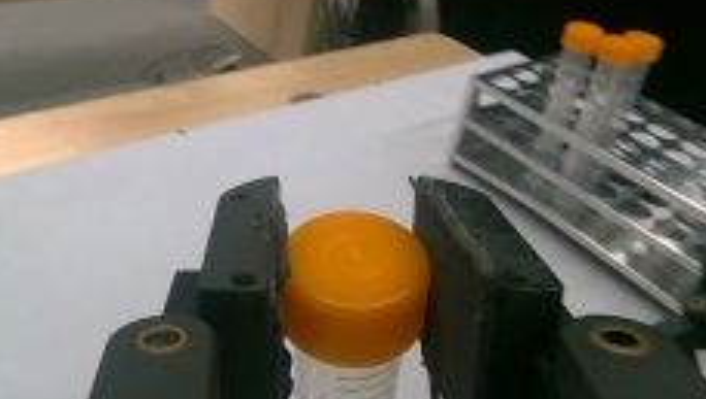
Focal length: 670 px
Question: How much distance lies between the centrifuge tube @ (342, 397) and the spot at pixel (676, 88), point to point (mm)? Leave out the unit.
Answer: 1204

Question: Estimate the distance between the camera and the spot at pixel (162, 119). [mm] Leave out the unit.
Answer: 535

Question: Check whether the spot at pixel (373, 397) lies at a greater depth than the spot at pixel (692, 208). (Y/N)
Answer: N

Question: how far apart the spot at pixel (373, 397) and the spot at pixel (162, 119)
[mm] Leave out the unit.
Answer: 468

Question: Need depth of the spot at pixel (549, 10) from the camera. [mm] Leave out the unit.
Answer: 1352

